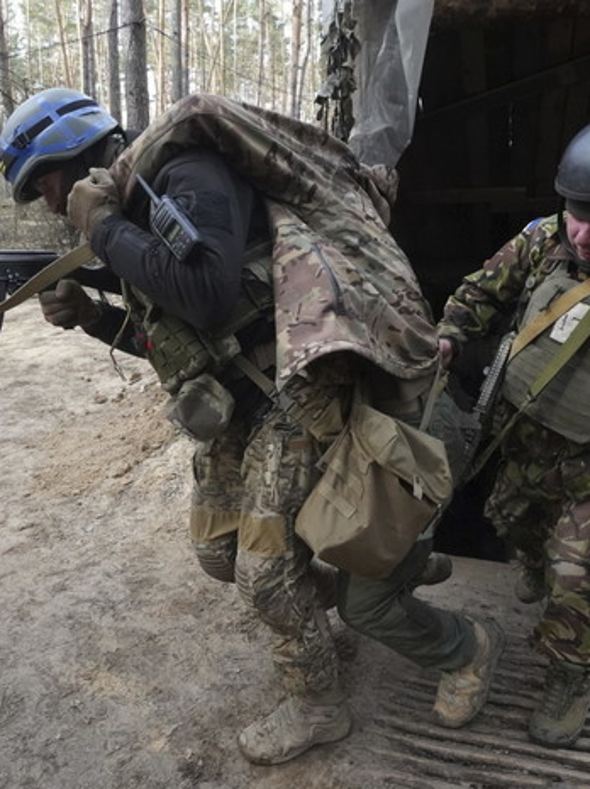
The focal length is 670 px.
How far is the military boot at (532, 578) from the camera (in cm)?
313.9
